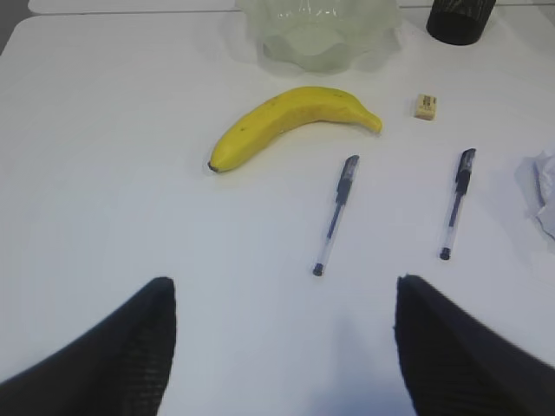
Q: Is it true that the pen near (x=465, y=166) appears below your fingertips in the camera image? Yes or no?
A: No.
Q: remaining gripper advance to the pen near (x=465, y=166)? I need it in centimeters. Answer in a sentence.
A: Along the tool axis, the pen near (x=465, y=166) sits beyond the tool tip by 33.9 cm.
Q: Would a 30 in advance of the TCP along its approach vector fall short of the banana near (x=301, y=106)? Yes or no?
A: No.
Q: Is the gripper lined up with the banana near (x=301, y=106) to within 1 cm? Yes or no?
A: No.
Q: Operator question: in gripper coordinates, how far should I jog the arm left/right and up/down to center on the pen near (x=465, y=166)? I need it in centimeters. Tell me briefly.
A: Go 19.6 cm to the right and 6.5 cm down.
